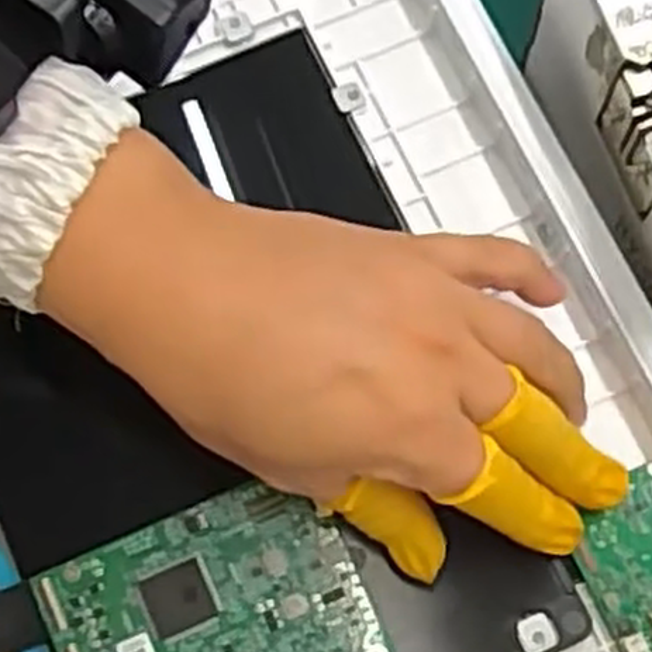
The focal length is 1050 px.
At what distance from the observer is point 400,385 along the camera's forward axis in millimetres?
276

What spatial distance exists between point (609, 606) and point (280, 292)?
146mm

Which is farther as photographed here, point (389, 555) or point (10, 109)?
point (389, 555)

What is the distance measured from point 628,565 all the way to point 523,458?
5.9 cm

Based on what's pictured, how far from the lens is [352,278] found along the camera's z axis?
0.940ft

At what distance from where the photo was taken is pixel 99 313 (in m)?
0.278

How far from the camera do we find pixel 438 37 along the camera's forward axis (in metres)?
0.392

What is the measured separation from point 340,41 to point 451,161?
6.1 centimetres

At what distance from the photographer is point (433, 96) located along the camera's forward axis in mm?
387

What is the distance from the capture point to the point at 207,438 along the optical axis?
11.49 inches

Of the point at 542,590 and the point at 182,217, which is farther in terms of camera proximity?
the point at 542,590

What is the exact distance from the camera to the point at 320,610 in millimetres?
316

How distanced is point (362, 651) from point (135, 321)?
0.123 meters

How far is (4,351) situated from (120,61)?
0.184 metres

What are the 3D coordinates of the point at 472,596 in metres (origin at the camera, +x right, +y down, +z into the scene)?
(0.046, 0.084, 0.321)

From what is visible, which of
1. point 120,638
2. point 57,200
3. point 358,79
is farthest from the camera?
point 358,79

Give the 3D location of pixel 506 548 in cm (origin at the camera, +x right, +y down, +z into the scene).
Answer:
(5.7, 7.0, 32.6)

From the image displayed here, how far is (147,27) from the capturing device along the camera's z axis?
0.939 ft

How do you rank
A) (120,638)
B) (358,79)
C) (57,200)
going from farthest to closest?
(358,79) > (120,638) > (57,200)

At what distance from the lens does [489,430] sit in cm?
29.4

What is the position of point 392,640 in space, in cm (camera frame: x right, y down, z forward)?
(2.0, 9.6, 31.5)

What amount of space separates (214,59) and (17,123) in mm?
134
